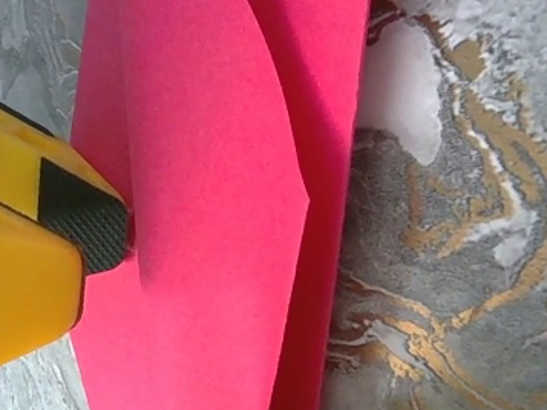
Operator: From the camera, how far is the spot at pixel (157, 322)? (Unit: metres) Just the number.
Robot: 0.11
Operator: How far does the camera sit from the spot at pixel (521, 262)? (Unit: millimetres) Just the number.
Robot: 76
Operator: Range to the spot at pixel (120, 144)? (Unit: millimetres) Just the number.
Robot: 132
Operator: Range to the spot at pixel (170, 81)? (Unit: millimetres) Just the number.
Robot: 106
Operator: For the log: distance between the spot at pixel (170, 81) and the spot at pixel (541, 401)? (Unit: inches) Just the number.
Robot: 3
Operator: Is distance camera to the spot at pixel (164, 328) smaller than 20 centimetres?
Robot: Yes.
